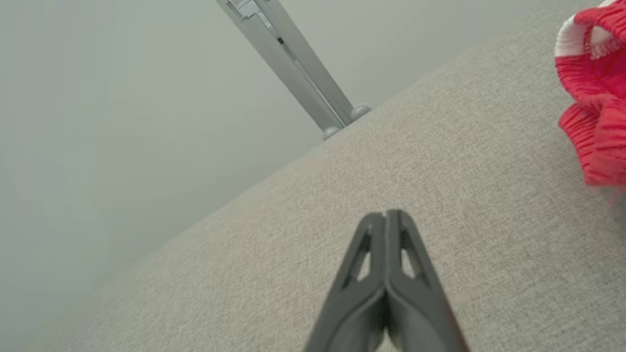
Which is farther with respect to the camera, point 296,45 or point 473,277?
point 296,45

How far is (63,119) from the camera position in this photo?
2.304 ft

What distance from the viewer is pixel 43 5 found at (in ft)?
2.047

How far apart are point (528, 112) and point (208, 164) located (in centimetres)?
59.5

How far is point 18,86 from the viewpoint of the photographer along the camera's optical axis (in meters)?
0.674

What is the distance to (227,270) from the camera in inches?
13.60

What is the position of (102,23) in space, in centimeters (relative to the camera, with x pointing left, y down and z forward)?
(28.8, -20.9, 63.8)

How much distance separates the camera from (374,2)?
0.635 m

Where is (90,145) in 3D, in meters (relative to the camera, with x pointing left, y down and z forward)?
(0.348, -0.045, 0.726)

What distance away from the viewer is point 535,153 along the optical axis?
222mm

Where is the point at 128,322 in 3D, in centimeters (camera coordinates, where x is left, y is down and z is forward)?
(16.2, 13.2, 39.8)

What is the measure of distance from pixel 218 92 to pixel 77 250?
16.09 inches

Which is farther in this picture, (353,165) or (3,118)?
(3,118)

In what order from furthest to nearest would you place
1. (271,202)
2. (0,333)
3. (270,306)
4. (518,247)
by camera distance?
(0,333) → (271,202) → (270,306) → (518,247)

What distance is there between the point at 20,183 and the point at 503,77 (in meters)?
0.762

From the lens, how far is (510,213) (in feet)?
0.672

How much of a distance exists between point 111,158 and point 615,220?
2.401ft

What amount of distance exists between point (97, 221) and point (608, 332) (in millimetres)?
819

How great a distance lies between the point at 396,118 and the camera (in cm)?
35.4

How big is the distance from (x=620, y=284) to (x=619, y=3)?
4.58 inches

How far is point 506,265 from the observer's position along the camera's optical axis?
0.187m

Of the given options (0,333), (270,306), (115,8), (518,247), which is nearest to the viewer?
(518,247)

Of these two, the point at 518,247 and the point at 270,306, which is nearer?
the point at 518,247
